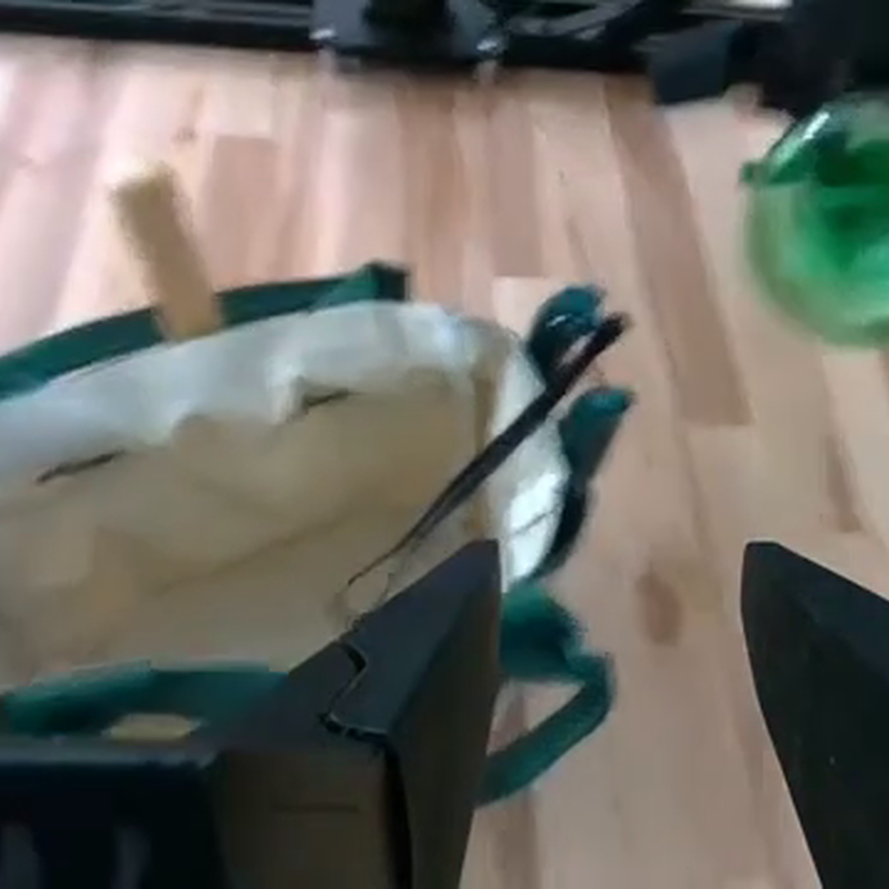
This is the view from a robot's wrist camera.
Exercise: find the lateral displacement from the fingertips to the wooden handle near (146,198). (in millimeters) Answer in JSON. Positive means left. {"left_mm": 118}
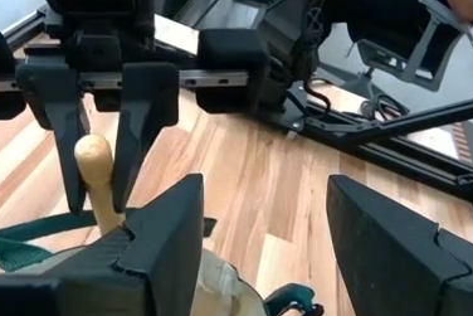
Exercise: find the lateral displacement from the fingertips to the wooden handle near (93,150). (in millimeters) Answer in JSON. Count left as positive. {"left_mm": 74}
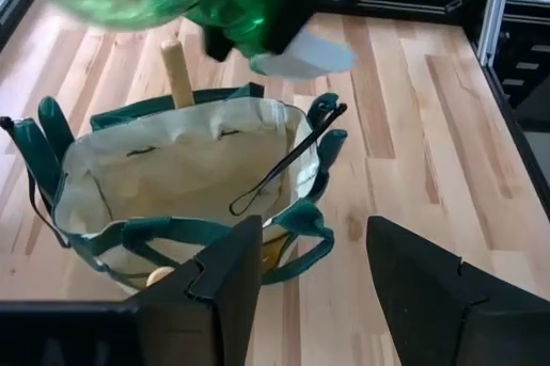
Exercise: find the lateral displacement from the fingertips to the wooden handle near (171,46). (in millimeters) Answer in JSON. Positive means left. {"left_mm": 93}
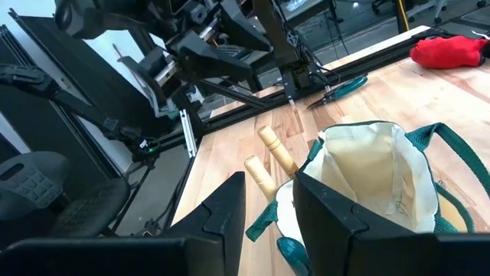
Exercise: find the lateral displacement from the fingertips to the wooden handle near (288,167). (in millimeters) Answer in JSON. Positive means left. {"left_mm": -36}
